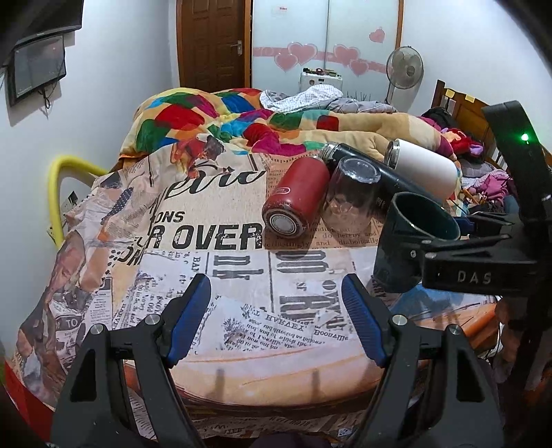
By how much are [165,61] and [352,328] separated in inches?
113.67

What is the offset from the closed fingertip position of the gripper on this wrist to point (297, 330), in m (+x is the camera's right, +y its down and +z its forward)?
(0.021, 0.071, 0.056)

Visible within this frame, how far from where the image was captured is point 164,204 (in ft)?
1.020

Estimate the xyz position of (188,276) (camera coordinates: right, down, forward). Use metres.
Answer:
(-0.101, 0.063, 0.225)

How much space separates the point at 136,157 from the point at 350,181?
0.728 m

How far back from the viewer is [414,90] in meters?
1.390

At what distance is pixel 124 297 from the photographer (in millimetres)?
236

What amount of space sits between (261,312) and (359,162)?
0.686ft

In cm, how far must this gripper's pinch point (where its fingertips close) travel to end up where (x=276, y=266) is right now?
10.8

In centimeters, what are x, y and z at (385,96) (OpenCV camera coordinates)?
(118.3, -136.0, 178.1)

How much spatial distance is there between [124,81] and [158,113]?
1267 millimetres

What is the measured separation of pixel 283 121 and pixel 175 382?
31.68 inches

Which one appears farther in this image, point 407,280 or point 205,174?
point 205,174

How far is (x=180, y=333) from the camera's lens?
2.83 inches

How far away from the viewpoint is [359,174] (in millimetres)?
227

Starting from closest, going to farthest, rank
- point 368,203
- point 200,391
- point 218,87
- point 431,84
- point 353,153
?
point 200,391 < point 368,203 < point 353,153 < point 431,84 < point 218,87

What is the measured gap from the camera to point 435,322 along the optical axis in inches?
6.99

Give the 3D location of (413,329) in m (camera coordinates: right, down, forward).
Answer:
(0.054, 0.042, 0.062)

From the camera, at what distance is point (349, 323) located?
18.9 cm

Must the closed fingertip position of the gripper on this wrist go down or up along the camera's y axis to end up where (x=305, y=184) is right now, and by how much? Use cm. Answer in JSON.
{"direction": "up", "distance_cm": 8.0}

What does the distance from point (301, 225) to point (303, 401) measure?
18.2 centimetres

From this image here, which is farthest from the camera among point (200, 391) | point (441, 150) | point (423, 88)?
point (423, 88)

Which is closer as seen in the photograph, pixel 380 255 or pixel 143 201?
pixel 380 255

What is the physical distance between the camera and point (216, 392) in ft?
0.461

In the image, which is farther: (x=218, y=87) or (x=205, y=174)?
(x=218, y=87)

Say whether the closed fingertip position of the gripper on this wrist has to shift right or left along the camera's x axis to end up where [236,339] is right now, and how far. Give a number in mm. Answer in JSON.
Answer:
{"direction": "left", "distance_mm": 38}

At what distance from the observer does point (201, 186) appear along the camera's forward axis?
1.113ft
